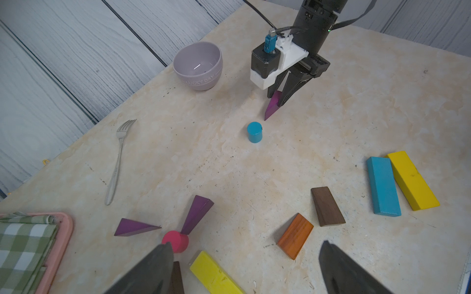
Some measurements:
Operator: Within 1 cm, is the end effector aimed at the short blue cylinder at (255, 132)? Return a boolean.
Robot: false
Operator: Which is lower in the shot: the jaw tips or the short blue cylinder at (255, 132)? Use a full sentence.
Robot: The jaw tips are lower in the shot.
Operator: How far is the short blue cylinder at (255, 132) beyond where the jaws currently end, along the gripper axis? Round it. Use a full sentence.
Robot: Along where the gripper points, the separation between its tips and the short blue cylinder at (255, 132) is 23 cm.
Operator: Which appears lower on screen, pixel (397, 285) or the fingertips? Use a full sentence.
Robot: Pixel (397, 285) is lower in the image.
